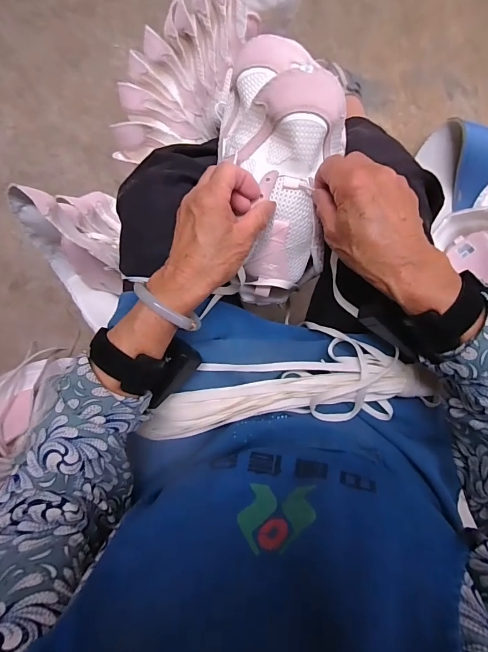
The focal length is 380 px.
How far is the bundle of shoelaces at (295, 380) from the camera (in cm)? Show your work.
Edge pixels: (138, 429), (437, 402)
Actual size ≈ 30.4 cm
Size in the image = √((437 - 138)² + (429 - 402)²) = 300 px
Distance = focal length × actual size / size in the image = 380 × 30.4 / 300 = 38.5 cm
